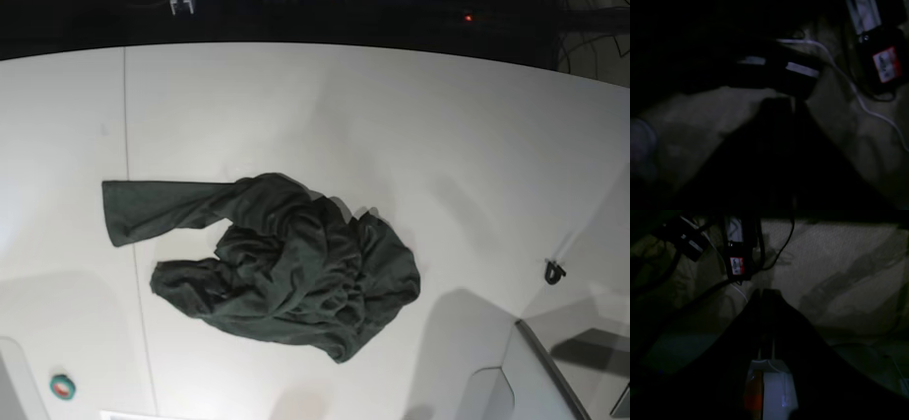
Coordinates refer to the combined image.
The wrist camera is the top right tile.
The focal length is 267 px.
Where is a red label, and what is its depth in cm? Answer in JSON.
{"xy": [885, 64], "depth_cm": 62.4}
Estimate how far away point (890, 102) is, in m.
0.792
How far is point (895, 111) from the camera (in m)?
0.807
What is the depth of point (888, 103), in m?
0.791
